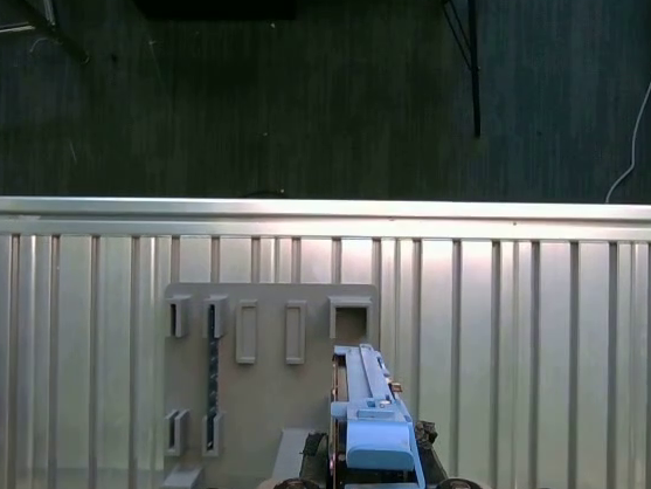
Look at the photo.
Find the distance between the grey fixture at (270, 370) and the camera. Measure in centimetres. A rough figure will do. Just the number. 44
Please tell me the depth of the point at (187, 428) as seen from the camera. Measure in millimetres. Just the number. 439
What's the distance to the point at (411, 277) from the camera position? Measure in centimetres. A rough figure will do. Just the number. 45
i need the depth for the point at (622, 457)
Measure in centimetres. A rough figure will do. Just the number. 44
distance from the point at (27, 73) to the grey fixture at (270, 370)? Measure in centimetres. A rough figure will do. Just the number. 131
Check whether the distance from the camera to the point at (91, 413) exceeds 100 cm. No.
